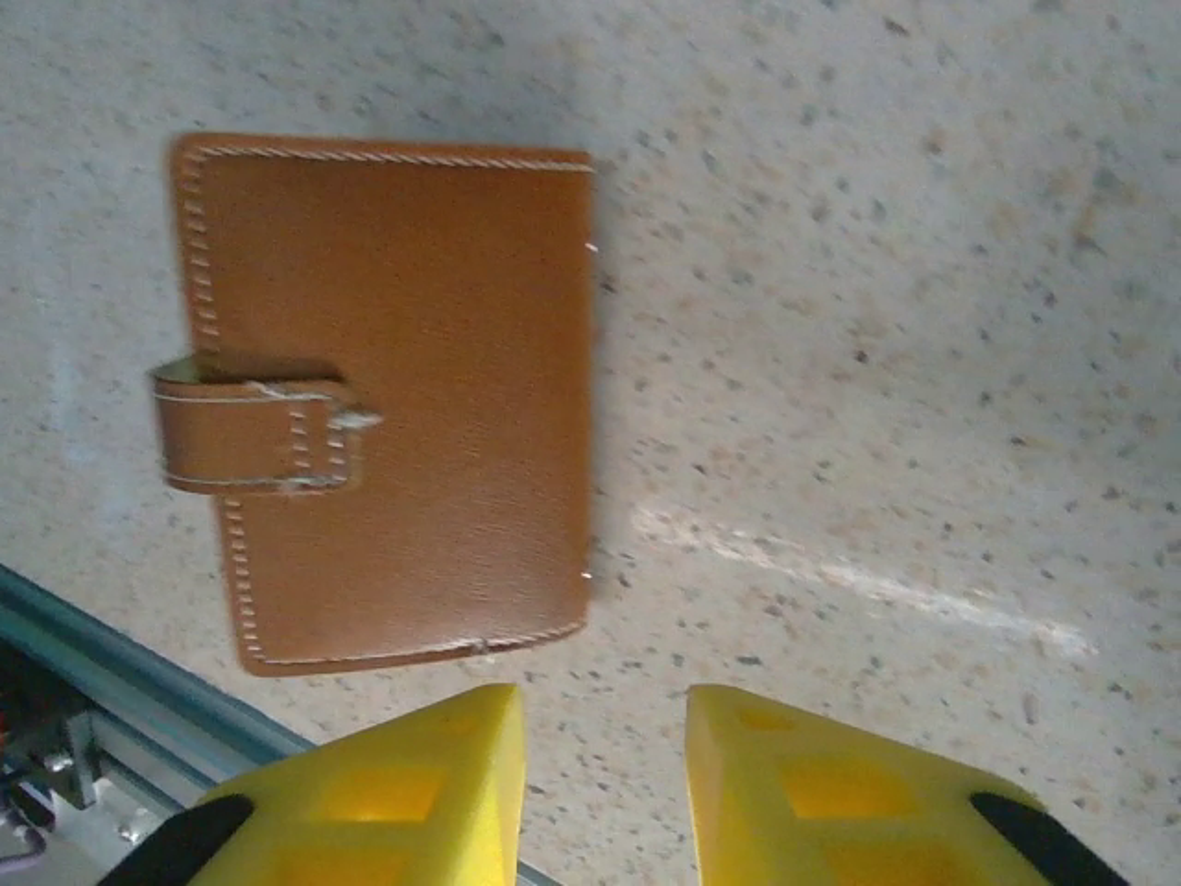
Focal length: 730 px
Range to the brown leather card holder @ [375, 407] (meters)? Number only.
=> 0.134
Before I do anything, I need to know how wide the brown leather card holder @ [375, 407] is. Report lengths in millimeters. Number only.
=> 81
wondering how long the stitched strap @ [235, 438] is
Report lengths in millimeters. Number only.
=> 36
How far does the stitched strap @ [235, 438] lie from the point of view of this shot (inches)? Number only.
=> 5.1
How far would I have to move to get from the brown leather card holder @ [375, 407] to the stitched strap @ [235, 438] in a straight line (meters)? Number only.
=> 0.025
